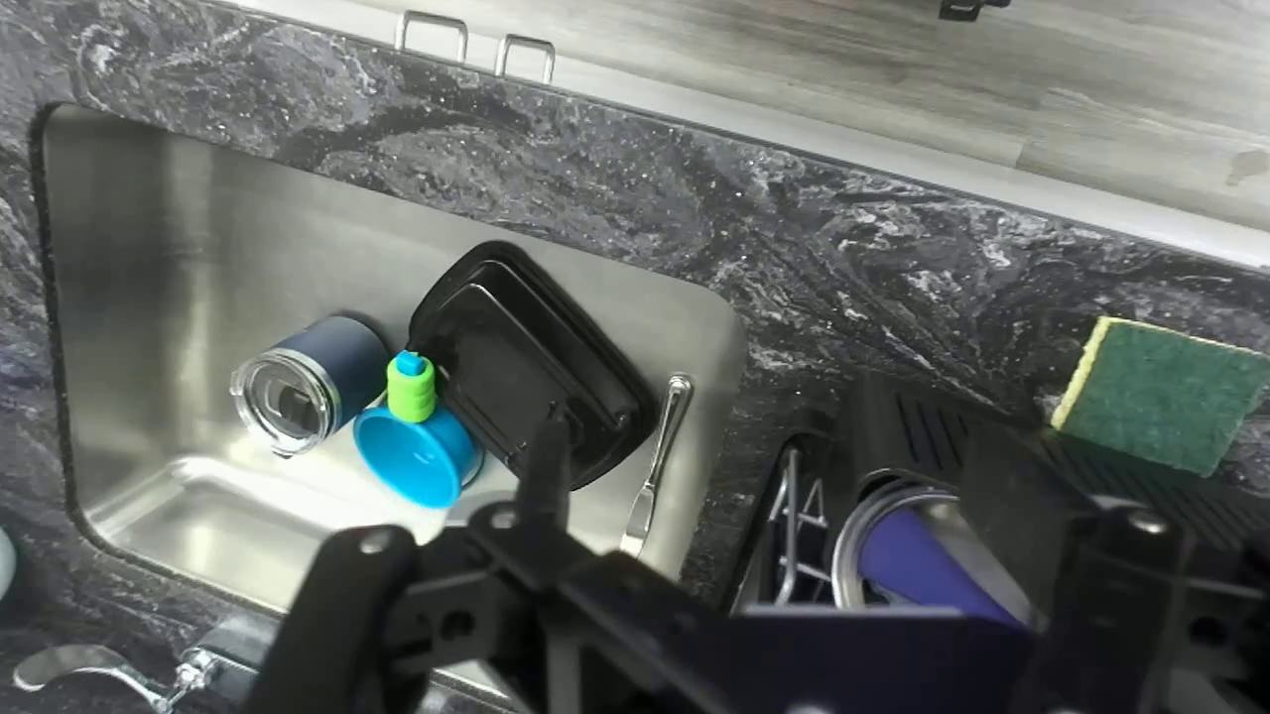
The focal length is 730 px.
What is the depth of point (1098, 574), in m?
0.094
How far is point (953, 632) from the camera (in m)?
0.093
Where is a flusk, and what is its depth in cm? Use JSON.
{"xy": [349, 359], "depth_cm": 60.9}
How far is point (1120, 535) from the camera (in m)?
0.111
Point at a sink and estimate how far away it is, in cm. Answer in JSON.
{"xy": [120, 298], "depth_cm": 64.0}
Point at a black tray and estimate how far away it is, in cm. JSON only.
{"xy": [501, 341], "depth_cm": 57.1}
